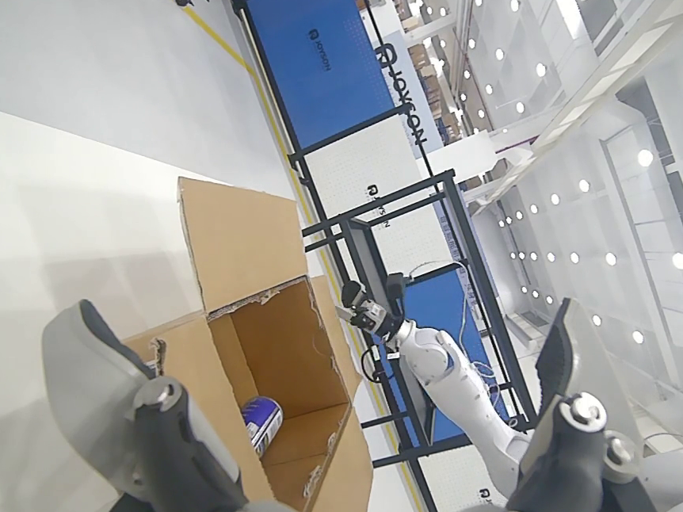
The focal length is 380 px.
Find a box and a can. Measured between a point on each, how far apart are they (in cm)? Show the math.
Box: at (264, 338), depth ~ 64.5 cm
Can: at (261, 419), depth ~ 53.0 cm
Gap across the image ~ 10.4 cm
Depth gap = 64.5 - 53.0 = 11.5 cm
Total distance = sqrt(gap across the image**2 + depth gap**2) = sqrt(10.4**2 + 11.5**2) = 15.5 cm
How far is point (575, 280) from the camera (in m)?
6.21
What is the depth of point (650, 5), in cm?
348.7
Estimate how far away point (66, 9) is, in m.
1.35
